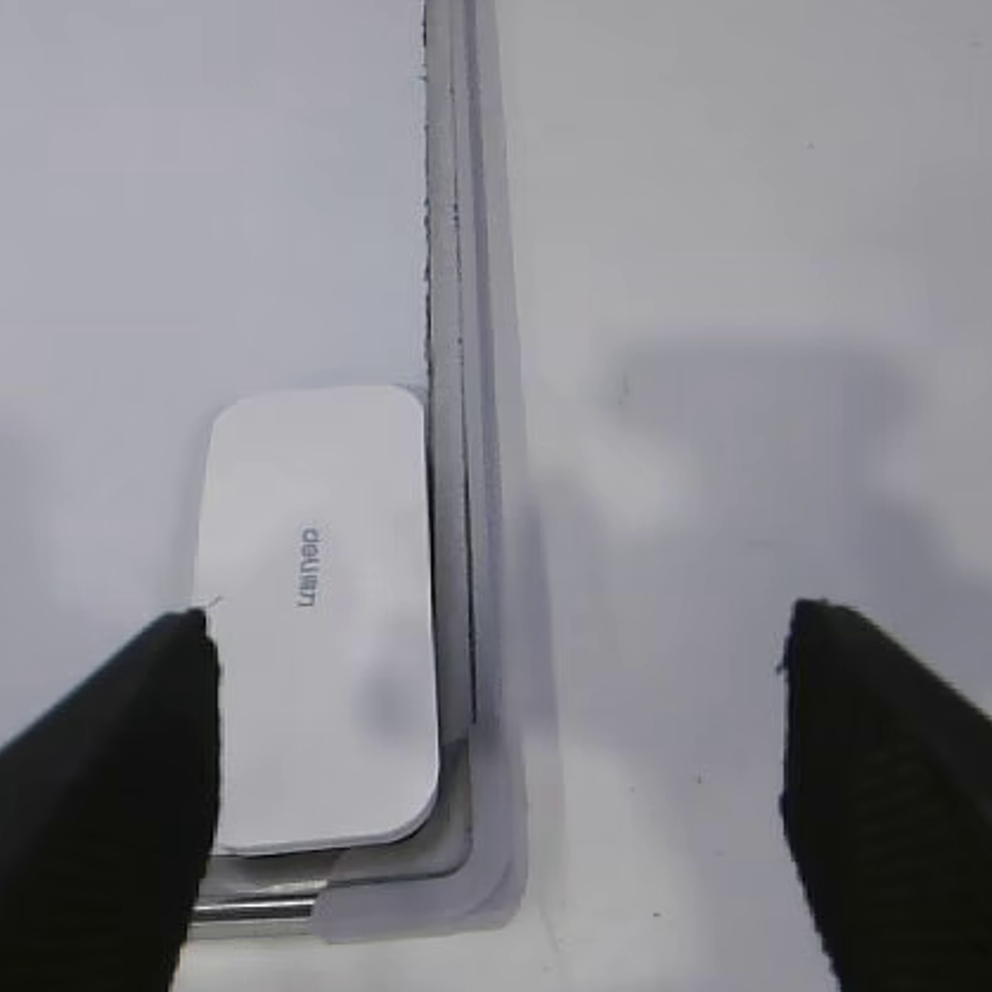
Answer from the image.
Which direction, left or right, aligns the end effector with the white eraser? Use a full sentence.
Answer:
With respect to the fingers, the white eraser is located on the left.
Distance the end effector must still advance to come level with the white eraser, in inches? Use a full sentence.
Answer:
In the pointing direction, the distance still to close between the jaws and the white eraser is 6.0 inches.
